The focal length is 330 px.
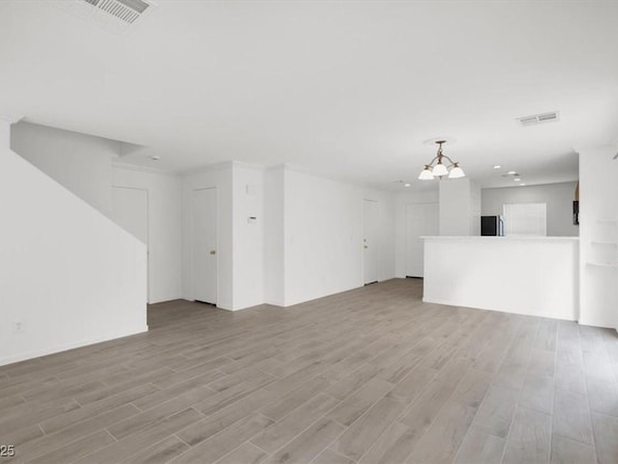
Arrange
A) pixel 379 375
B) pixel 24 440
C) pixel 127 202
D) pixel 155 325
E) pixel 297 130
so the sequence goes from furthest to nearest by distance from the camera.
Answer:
pixel 127 202, pixel 155 325, pixel 297 130, pixel 379 375, pixel 24 440

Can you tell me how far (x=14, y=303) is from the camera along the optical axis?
11.3 ft

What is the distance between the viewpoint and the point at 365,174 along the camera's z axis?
700 cm

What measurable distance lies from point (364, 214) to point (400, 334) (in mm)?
4491

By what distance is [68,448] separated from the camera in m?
2.05

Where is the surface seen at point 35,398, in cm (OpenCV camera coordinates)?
(-224, 136, 269)

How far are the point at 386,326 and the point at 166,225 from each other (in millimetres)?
4513

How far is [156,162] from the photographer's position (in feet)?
18.3

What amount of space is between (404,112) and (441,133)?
984 millimetres

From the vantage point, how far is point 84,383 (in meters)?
2.96

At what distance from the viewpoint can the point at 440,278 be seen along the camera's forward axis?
6.37 metres

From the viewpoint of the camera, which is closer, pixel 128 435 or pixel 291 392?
pixel 128 435

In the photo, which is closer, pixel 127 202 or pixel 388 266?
pixel 127 202

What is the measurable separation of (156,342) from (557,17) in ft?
15.3

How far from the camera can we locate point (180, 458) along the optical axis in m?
1.96

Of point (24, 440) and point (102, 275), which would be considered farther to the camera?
point (102, 275)

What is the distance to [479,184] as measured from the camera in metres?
8.55

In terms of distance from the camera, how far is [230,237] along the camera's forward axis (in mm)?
5749

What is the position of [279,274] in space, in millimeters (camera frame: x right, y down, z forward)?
(-540, 772, 6102)

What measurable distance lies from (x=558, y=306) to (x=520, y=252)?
96 cm

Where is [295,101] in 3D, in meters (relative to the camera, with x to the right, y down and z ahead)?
(-0.12, -1.20, 3.09)

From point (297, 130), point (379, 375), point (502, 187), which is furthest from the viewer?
point (502, 187)

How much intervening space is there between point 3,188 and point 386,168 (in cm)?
560
